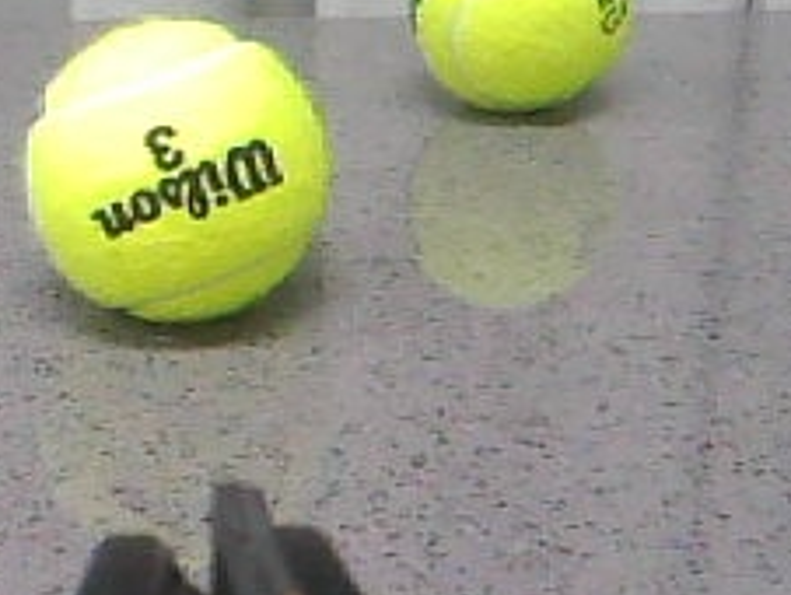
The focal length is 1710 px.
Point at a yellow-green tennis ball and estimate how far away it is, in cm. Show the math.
Pixel: (176, 169)
Endpoints: (26, 171), (330, 171)
Size in the image = 330 - 26 = 304 px
Physical size ~ 7.0 cm
Distance = focal length * physical size / size in the image = 1710 * 7.0 / 304 = 39.4 cm
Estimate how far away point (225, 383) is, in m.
0.380
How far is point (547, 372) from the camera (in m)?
0.382
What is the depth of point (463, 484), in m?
0.337
